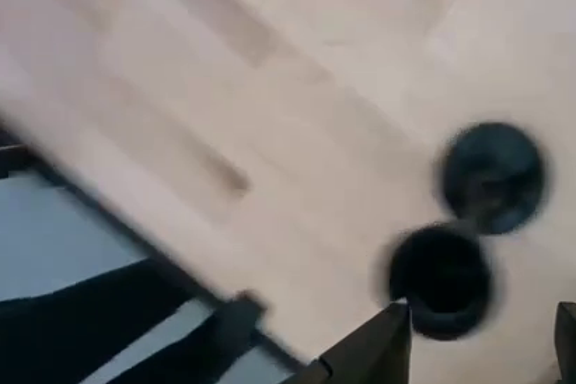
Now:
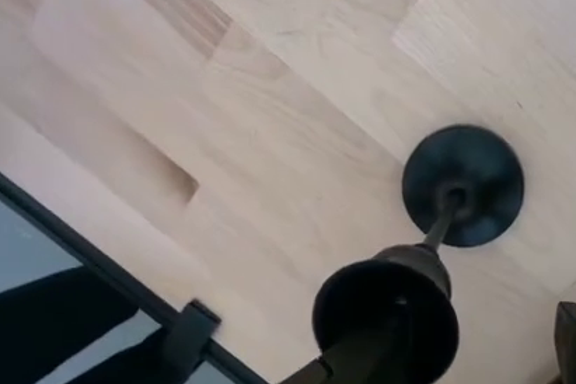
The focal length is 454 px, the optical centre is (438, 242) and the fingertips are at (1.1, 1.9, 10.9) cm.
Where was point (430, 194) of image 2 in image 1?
[463, 186]
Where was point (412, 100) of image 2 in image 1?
[444, 100]
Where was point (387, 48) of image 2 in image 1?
[421, 52]
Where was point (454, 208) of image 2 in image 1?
[485, 198]
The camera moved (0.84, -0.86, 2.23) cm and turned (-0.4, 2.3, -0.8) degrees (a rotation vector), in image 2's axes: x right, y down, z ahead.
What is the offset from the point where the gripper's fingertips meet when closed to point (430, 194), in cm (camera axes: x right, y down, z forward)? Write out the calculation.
Same point in image 1: (463, 186)
Lens distortion: small, but the shift is too small to rely on once the turn is undone
Depth by eye ~ 25.6 cm
Right of the camera = (x - centre x) * depth / focal length = (430 - 438) * 25.6 / 454 = -0.5 cm
Down from the camera = (y - centre y) * depth / focal length = (194 - 242) * 25.6 / 454 = -2.7 cm
Offset = (right, down, depth) - fingertips = (-0.5, -2.7, 25.6) - (1.1, 1.9, 10.9) = (-1.6, -4.6, 14.7) cm
Between the fingers? no
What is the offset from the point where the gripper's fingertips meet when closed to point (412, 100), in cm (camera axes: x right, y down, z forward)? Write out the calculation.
Same point in image 1: (444, 100)
Lens distortion: small
With the camera's turn undone = (444, 100) rotated by (0.4, -2.3, 0.8) degrees = (428, 96)
Shift in x = 428 - 412 = 16 px
Pixels from centre = 428 - 438 = -10 px
Depth = (focal length * move right - pixels from centre * move ahead) / shift = (454 * 0.84 - (-10) * 2.23) / 16 = (381.36 - (-22.3)) / 16 = 403.66 / 16 = 25.2 cm
Right of the camera = (x - centre x) * depth / focal length = (412 - 438) * 25.2 / 454 = -1.4 cm
Down from the camera = (y - centre y) * depth / focal length = (100 - 242) * 25.2 / 454 = -7.9 cm
Offset = (right, down, depth) - fingertips = (-1.4, -7.9, 25.2) - (1.1, 1.9, 10.9) = (-2.5, -9.8, 14.3) cm
Between the fingers? no
